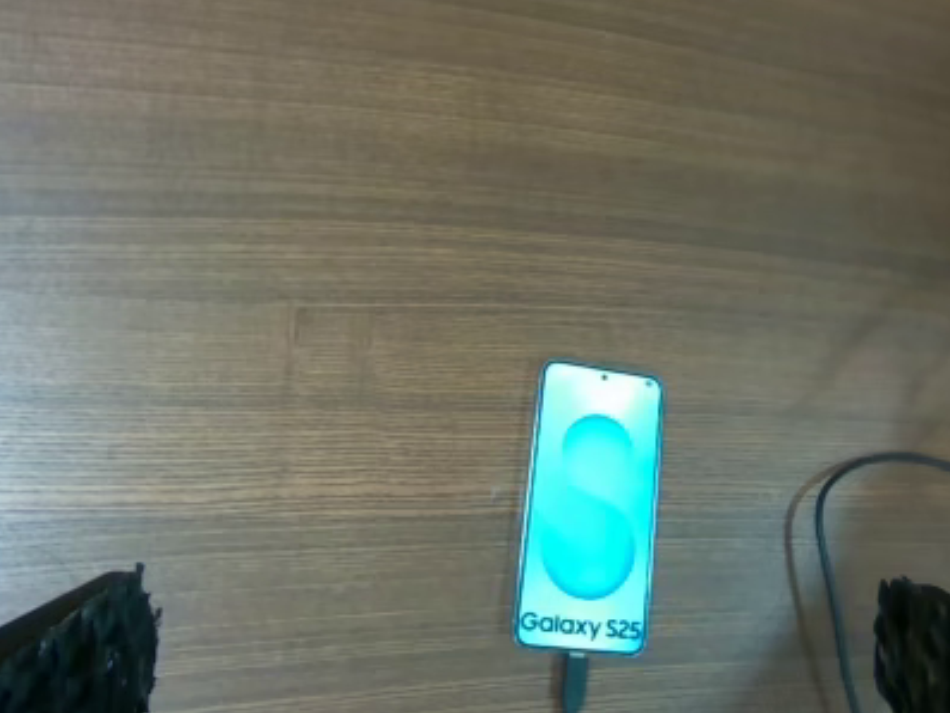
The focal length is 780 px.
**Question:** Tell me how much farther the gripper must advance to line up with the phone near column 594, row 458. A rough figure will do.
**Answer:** About 27 cm.

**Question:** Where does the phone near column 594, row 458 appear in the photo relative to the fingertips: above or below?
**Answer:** The phone near column 594, row 458 appears above the fingertips in the photo.

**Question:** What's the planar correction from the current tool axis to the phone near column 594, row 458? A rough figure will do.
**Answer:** You'd move 3 cm to the right and 16 cm down.

